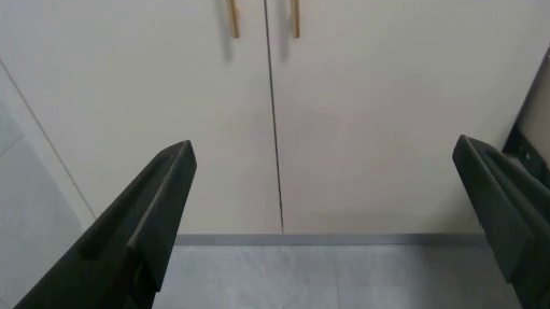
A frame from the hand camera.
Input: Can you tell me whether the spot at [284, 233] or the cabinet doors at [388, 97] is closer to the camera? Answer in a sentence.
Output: Comparing the spot at [284, 233] and the cabinet doors at [388, 97], the smaller distance from the camera belongs to the cabinet doors at [388, 97].
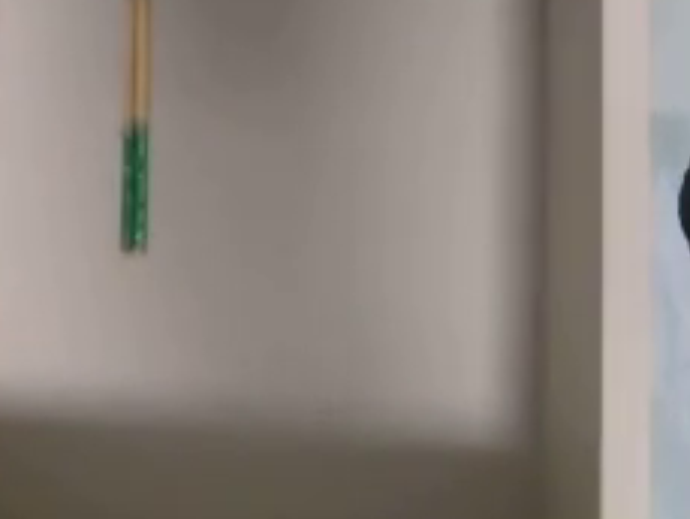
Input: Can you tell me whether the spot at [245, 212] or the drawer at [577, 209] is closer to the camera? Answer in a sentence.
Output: Comparing the spot at [245, 212] and the drawer at [577, 209], the smaller distance from the camera belongs to the drawer at [577, 209].
